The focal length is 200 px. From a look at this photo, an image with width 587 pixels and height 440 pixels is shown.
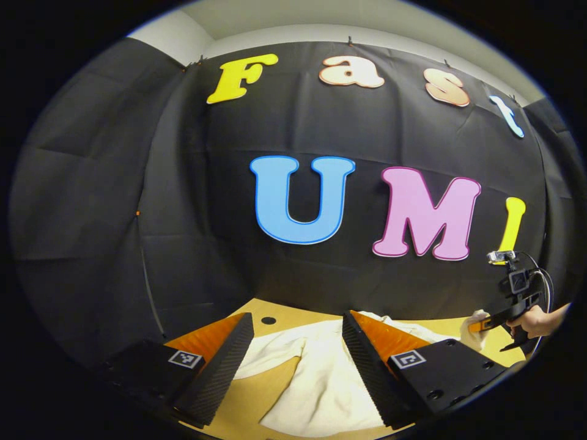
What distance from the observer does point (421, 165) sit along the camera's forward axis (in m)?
0.488

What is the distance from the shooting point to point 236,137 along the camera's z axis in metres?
0.624

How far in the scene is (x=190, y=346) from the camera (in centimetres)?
7.6

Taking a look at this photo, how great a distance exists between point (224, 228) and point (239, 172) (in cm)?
24.0

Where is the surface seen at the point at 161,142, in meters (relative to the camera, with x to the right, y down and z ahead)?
(-0.548, -0.369, 0.614)

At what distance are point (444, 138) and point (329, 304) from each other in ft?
2.620

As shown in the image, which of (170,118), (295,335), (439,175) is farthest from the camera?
(170,118)

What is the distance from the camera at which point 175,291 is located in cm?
66.8

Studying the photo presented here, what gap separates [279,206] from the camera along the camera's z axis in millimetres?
622

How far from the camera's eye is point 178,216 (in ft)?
2.267

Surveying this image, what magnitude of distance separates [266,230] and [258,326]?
1.288 feet

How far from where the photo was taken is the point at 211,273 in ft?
2.506

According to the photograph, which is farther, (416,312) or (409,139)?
(416,312)

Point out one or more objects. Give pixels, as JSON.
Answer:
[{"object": "shirt", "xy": [324, 379]}]

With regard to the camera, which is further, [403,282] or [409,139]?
[403,282]

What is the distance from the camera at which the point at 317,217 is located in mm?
601

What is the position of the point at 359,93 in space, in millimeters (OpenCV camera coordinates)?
(216, -480, 494)

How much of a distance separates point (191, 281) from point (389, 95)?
43.77 inches
